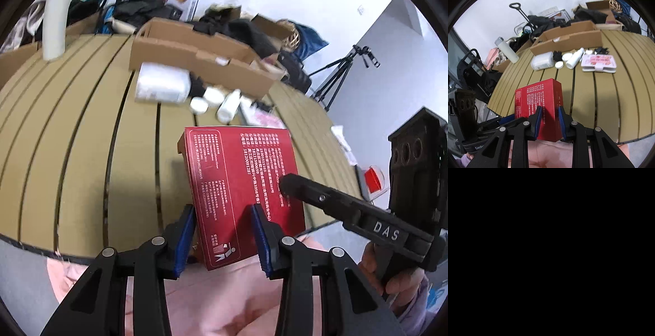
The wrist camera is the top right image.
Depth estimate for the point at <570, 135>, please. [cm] About 6.1 cm.
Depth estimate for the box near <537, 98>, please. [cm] About 13.1 cm.
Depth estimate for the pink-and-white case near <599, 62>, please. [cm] About 18.3 cm.
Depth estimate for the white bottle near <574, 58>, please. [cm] About 22.8 cm.
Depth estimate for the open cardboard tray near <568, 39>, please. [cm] About 24.6 cm.
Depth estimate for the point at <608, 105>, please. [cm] About 13.8 cm.
